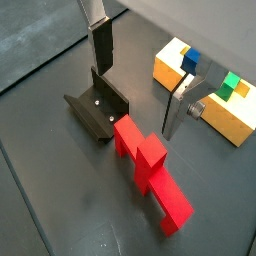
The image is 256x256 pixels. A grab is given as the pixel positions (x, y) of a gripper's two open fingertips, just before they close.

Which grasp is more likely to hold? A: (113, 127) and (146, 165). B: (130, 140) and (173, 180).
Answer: B

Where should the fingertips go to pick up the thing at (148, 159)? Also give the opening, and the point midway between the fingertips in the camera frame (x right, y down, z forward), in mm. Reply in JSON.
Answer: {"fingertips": [[149, 131], [150, 197]], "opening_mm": 82, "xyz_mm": [38, 38, 240]}

